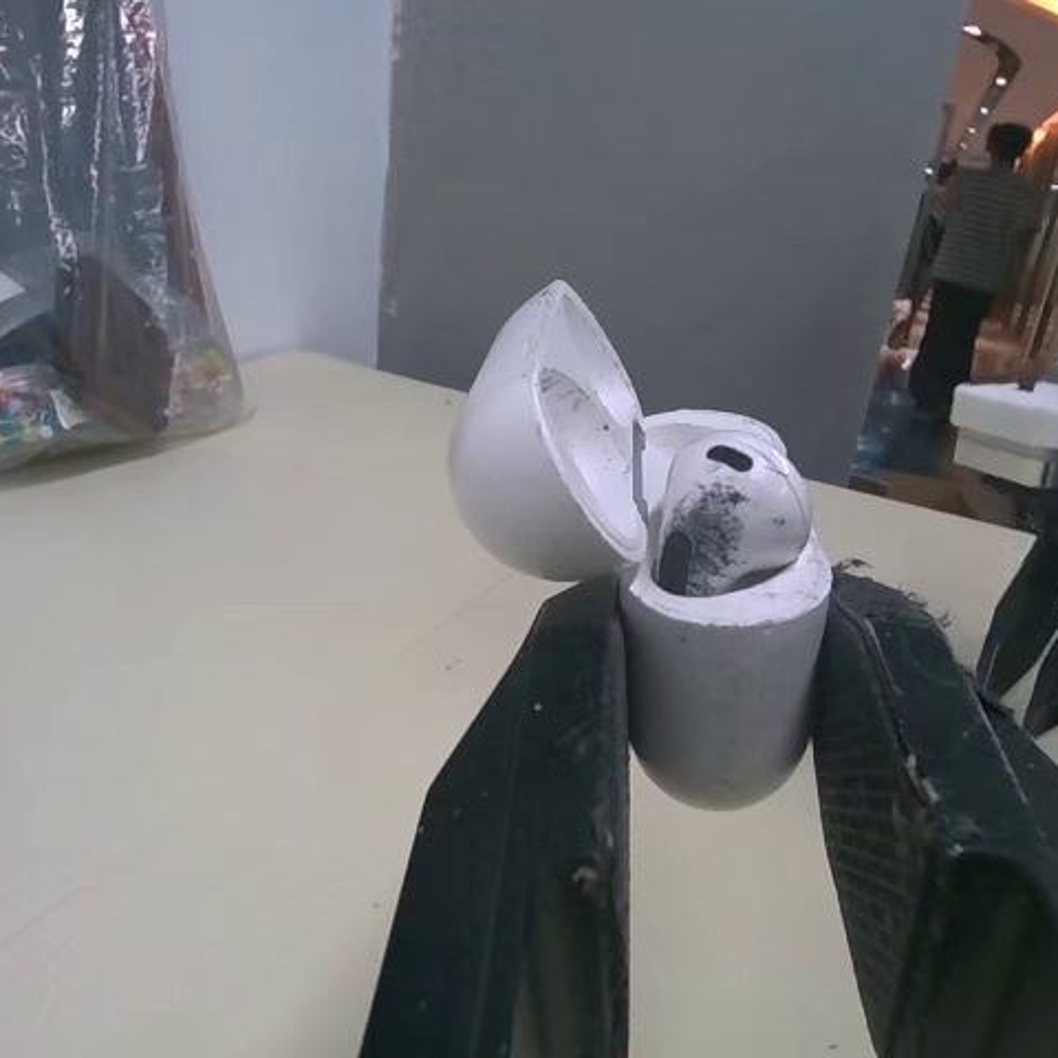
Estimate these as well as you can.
Should the white earbud at x=737, y=508 go left or right if it is to be horizontally centred in this photo? Answer: left
From the camera's view, to reach the white earbud at x=737, y=508, which way must the lid at x=545, y=446 travel horizontally? Answer: right
Does the lid at x=545, y=446 have a width below 30 millimetres? (yes/no) Answer: yes
is a 30 millimetres opening between the fingers too small for the white earbud at x=737, y=508? (yes/no) Answer: no
